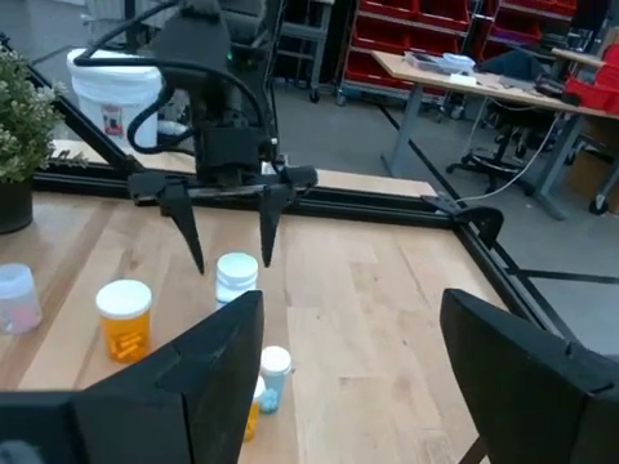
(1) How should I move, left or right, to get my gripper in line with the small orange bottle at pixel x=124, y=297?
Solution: left
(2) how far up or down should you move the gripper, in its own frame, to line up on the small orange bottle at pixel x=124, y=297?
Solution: down: 12.2 centimeters
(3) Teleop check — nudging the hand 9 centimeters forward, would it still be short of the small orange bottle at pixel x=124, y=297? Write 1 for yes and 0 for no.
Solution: 1
